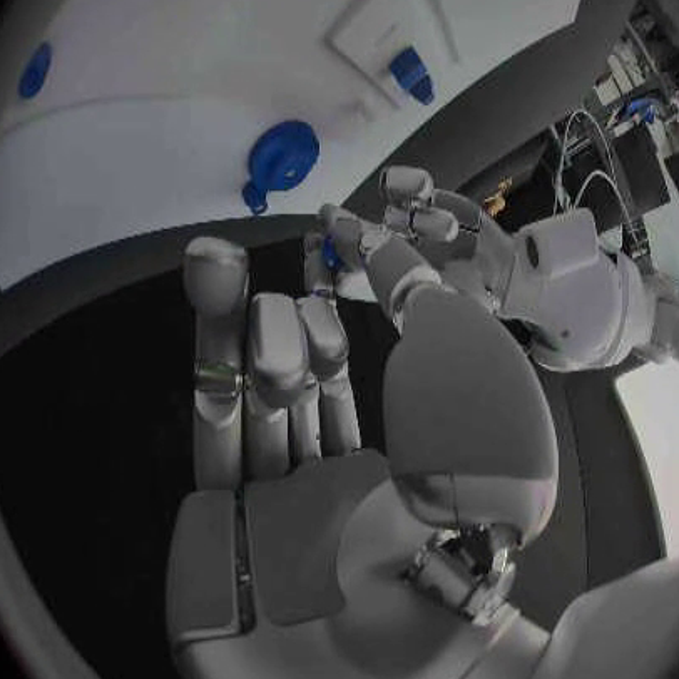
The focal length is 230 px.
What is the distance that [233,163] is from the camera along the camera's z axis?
0.490ft

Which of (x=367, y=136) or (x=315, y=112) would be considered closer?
(x=315, y=112)

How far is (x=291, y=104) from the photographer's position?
0.416 ft

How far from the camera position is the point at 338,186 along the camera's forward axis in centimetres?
27.2

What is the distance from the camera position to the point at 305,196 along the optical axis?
0.830ft

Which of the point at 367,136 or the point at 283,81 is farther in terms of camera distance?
the point at 367,136

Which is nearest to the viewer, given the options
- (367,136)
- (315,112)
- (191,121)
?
(191,121)

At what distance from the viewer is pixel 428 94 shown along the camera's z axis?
0.454 feet

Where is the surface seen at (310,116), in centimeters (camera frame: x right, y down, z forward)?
(-2.6, -14.0, 14.4)

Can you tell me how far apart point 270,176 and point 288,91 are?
2.33 inches

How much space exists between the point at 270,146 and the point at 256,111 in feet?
0.09

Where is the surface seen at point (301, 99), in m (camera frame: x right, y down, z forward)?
(-0.030, -0.137, 0.126)

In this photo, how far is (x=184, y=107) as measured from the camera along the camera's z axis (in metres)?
0.09

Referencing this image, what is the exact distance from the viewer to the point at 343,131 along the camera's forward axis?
0.18 meters

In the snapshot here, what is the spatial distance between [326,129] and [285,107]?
52mm

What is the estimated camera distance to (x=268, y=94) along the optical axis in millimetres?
110

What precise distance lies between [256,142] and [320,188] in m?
0.12

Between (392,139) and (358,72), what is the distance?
0.397 ft

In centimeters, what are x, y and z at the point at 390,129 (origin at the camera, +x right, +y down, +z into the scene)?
(5.3, -18.5, 20.3)

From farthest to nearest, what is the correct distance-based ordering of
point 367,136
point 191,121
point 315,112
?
1. point 367,136
2. point 315,112
3. point 191,121

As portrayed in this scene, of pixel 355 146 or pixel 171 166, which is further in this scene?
pixel 355 146

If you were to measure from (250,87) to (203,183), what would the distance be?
0.08m

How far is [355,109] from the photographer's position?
0.16 m
